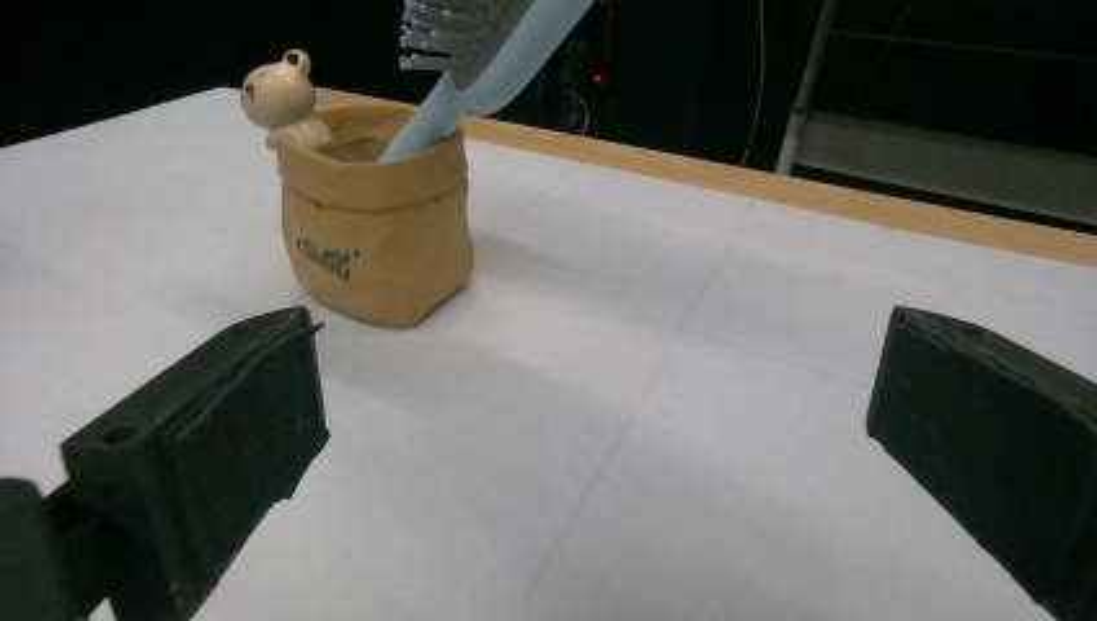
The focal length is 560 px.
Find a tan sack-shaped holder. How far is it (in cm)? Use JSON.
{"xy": [376, 213], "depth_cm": 21.3}
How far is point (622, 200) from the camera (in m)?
0.352
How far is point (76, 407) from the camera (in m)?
0.207
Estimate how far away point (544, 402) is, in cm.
21.2
